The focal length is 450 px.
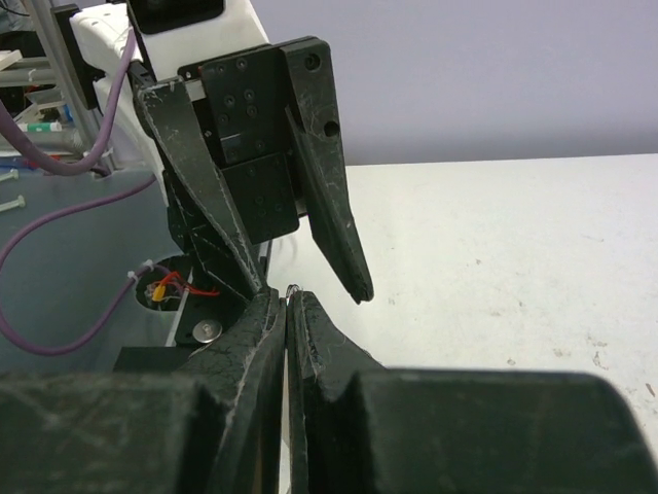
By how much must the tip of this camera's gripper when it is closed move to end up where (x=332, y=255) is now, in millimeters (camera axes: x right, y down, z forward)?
(16, -14, 59)

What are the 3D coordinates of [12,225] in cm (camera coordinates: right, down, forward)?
(-45.7, -3.0, 60.7)

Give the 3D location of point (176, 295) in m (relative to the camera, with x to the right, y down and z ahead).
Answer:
(-0.170, 0.054, 0.484)

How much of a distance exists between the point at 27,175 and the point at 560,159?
0.857 meters

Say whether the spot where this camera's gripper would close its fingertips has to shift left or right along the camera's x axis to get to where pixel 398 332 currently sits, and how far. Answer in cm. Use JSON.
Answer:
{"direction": "right", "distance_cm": 8.3}

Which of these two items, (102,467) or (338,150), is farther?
(338,150)

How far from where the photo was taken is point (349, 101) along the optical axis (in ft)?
2.236

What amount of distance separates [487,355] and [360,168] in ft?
1.194

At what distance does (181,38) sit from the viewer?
0.200 m

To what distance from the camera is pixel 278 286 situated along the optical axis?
19.89 inches

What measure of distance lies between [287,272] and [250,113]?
1.063ft

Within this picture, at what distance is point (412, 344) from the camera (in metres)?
0.440

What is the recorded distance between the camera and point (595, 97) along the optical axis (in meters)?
0.680

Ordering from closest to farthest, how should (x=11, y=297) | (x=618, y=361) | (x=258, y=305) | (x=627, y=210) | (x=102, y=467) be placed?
(x=102, y=467), (x=258, y=305), (x=618, y=361), (x=11, y=297), (x=627, y=210)

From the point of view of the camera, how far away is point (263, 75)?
208 millimetres

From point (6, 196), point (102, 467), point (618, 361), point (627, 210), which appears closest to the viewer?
point (102, 467)

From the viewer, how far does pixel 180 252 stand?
0.552 metres

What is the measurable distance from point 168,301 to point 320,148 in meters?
0.342

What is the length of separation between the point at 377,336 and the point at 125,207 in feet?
1.370

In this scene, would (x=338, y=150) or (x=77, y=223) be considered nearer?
(x=338, y=150)

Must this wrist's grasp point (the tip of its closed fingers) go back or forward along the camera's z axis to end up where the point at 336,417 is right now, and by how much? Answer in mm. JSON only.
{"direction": "back", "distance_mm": 103}

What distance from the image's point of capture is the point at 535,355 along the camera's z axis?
42.7 cm

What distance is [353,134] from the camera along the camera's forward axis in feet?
2.351

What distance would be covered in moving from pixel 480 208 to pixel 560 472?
60.7 centimetres

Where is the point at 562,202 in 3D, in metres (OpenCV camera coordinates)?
(0.307, -0.059, 0.609)

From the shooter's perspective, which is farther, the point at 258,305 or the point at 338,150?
the point at 338,150

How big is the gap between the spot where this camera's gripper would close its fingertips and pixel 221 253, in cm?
8.3
